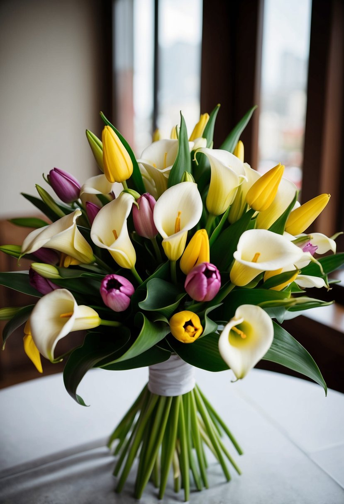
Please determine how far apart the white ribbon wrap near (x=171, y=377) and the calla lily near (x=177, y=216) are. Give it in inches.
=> 7.6 inches
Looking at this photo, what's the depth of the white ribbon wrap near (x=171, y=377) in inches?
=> 30.2 inches
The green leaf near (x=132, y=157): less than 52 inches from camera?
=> yes
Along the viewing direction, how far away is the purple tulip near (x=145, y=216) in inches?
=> 26.9 inches
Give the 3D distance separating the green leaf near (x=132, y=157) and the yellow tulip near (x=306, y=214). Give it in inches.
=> 7.9 inches
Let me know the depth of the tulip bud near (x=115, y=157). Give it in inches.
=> 27.5 inches
